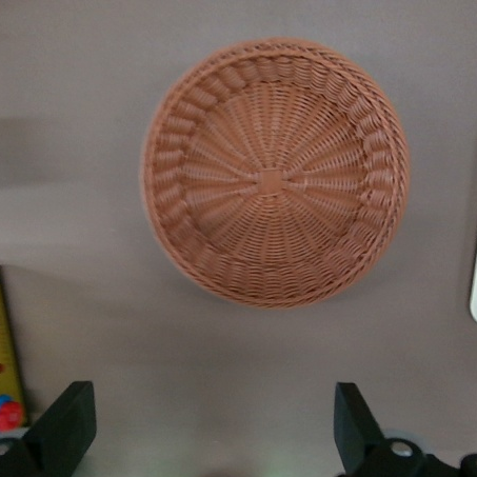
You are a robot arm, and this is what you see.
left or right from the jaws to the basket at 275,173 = Right.
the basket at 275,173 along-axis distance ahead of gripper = 0.344 m.
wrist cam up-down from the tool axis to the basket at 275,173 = Up 0.098 m.
